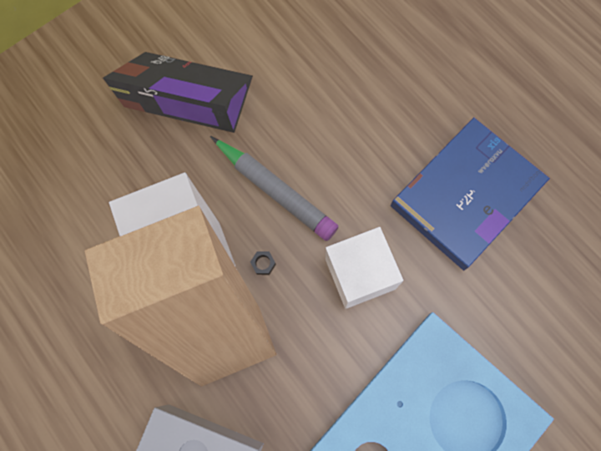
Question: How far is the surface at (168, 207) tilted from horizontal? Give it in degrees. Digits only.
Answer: 0

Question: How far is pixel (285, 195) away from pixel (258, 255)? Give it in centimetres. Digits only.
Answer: 4.8

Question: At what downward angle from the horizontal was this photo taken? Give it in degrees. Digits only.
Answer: 75

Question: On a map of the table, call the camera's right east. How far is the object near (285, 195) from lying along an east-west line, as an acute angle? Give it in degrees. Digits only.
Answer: 40

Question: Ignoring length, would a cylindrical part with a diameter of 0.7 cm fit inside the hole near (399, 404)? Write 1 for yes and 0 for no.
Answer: 0

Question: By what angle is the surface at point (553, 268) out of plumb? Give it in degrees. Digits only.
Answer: 90

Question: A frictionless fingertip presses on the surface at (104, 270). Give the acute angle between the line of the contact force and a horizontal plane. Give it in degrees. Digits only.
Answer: 78

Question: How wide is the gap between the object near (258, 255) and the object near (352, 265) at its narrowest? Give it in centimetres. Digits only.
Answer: 3.7

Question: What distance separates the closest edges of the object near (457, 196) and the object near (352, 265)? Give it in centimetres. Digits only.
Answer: 2.8

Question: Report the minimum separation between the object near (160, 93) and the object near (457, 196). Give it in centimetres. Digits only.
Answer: 13.5

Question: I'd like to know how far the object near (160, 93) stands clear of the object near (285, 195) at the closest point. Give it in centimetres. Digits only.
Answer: 1.0

